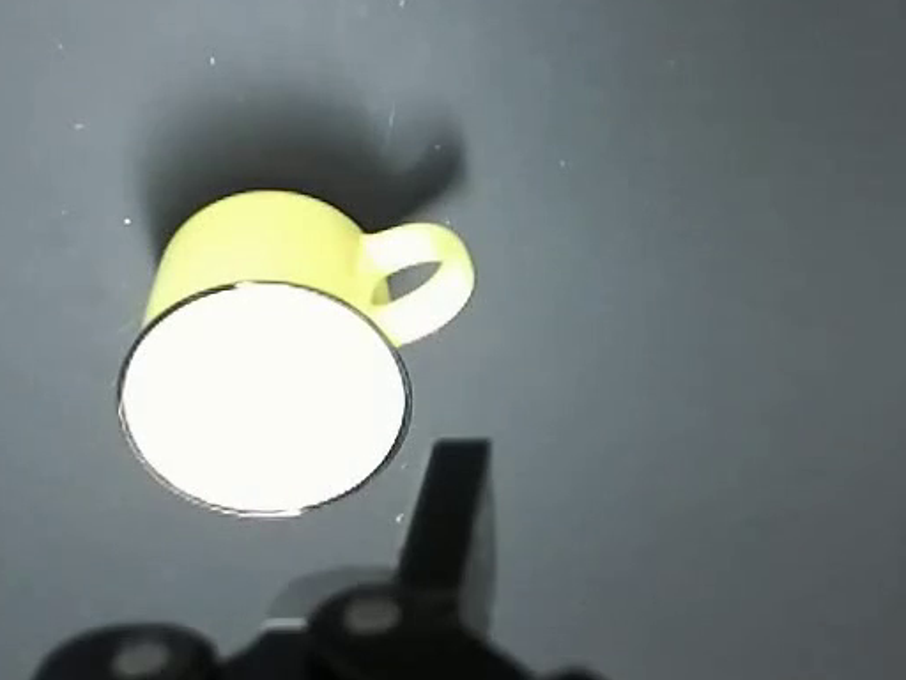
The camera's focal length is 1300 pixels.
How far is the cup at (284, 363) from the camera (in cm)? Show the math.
Real size ≈ 11.5 cm
Endpoints: (232, 511), (339, 211)
Size in pixels = √((339 − 232)² + (511 − 211)²) = 319 px
Distance = focal length × real size / size in pixels = 1300 × 11.5 / 319 = 46.9 cm
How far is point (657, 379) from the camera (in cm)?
57.2
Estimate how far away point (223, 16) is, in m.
0.455
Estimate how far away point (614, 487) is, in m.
0.601
